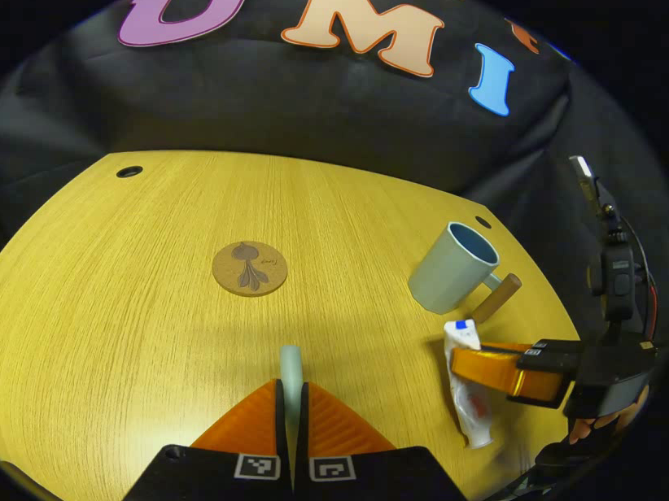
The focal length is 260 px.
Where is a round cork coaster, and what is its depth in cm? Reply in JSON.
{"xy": [251, 269], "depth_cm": 26.8}
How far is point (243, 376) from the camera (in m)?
0.192
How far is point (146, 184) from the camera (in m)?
0.361
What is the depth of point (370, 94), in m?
0.397
